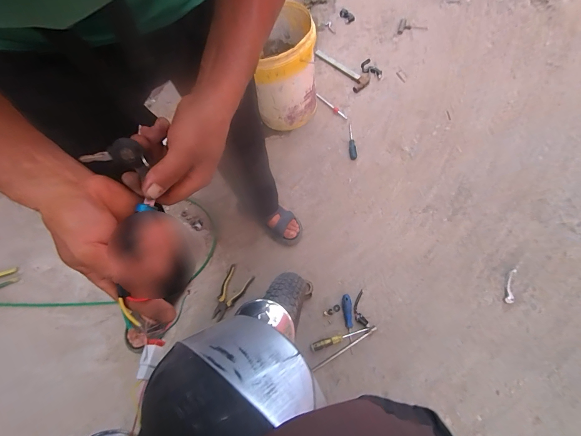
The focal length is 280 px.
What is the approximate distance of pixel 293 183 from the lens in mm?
1174

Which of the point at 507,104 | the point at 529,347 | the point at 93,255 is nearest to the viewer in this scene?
the point at 93,255

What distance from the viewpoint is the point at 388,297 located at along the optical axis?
0.956 m

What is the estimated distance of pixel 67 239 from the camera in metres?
0.235

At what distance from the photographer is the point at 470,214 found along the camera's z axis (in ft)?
3.394

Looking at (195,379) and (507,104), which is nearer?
(195,379)

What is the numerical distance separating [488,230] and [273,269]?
789 mm

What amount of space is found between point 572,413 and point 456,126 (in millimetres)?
1012

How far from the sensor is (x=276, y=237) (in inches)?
41.94

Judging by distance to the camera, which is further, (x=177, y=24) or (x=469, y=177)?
(x=469, y=177)

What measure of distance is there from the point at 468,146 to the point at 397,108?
33.7cm

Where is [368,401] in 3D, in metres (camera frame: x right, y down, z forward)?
(0.057, 0.134, 0.205)

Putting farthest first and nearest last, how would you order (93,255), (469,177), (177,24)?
(469,177) → (177,24) → (93,255)

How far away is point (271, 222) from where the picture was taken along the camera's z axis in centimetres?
106.6

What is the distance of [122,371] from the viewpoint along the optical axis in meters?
0.898

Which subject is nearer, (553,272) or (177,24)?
(177,24)

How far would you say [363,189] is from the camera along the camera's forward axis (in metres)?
1.126

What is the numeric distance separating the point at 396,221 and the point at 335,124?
0.532 metres

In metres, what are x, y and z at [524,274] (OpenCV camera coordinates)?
(0.769, 0.187, 0.922)

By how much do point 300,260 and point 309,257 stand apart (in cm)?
3.8

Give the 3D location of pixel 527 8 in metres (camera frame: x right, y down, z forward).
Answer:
(1.235, -1.089, 1.461)

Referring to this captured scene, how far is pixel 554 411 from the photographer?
77.8 cm

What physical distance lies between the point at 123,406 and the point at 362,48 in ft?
5.899
